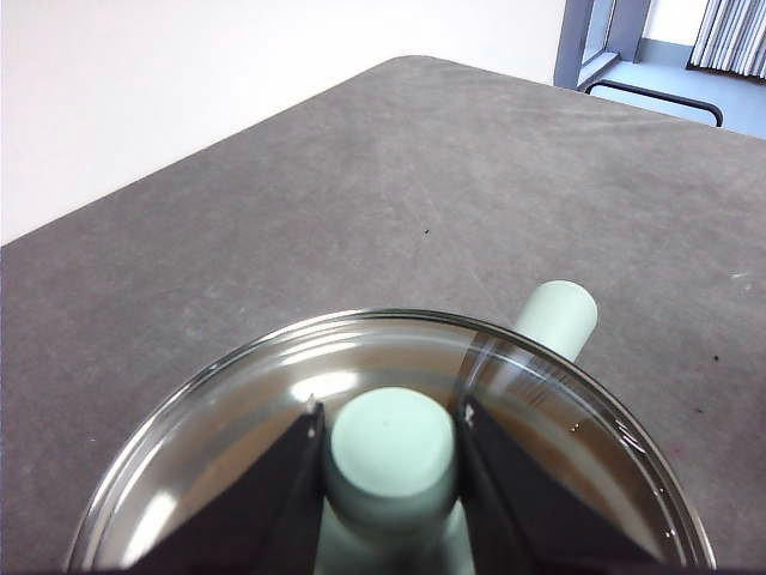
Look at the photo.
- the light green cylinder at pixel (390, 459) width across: 0.03 m
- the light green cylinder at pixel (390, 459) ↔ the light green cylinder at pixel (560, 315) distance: 0.16 m
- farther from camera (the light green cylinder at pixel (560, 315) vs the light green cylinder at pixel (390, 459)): the light green cylinder at pixel (560, 315)
